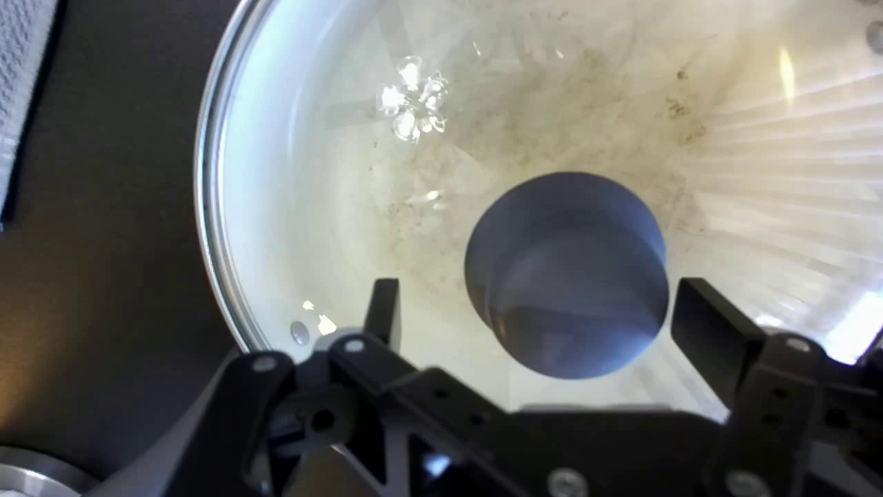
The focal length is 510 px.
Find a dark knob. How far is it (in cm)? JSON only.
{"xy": [568, 276], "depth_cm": 14.0}
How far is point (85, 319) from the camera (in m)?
0.309
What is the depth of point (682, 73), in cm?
23.2
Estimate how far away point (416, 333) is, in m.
0.286
